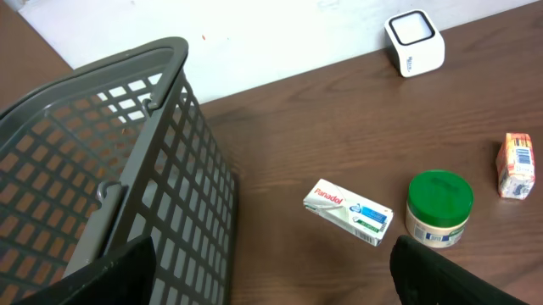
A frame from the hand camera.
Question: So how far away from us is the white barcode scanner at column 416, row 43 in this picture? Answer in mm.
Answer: Roughly 540 mm

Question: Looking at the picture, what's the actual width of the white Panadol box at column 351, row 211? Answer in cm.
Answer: Roughly 5 cm

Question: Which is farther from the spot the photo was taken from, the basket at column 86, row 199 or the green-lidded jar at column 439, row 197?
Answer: The basket

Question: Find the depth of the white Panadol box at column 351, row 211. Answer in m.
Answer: Roughly 0.39 m

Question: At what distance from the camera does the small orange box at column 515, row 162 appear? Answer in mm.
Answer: Roughly 341 mm

